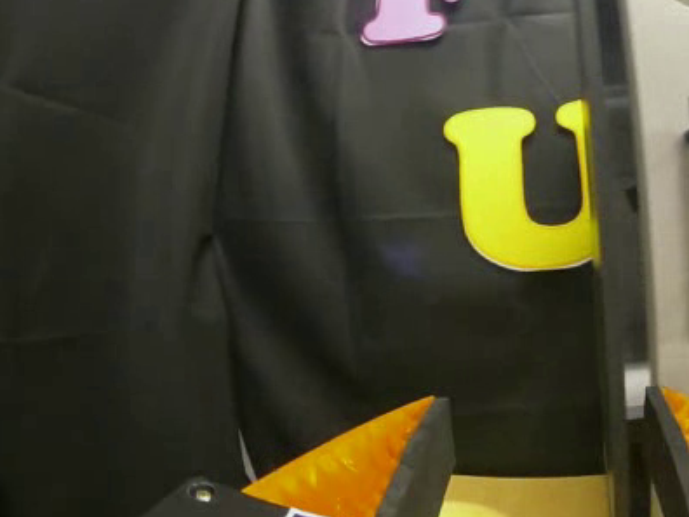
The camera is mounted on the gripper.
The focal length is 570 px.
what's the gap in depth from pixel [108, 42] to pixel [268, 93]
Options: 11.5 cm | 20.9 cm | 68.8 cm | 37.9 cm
20.9 cm
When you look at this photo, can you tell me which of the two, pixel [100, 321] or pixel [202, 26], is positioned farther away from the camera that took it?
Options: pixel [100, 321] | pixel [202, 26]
pixel [202, 26]
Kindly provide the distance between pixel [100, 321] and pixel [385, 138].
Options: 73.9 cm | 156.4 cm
73.9 cm
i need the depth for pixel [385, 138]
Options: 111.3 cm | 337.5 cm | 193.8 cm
111.3 cm
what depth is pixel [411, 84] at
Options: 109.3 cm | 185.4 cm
109.3 cm
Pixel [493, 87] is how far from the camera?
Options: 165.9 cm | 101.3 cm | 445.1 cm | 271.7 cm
101.3 cm
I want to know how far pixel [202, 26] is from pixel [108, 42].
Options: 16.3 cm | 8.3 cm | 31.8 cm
31.8 cm
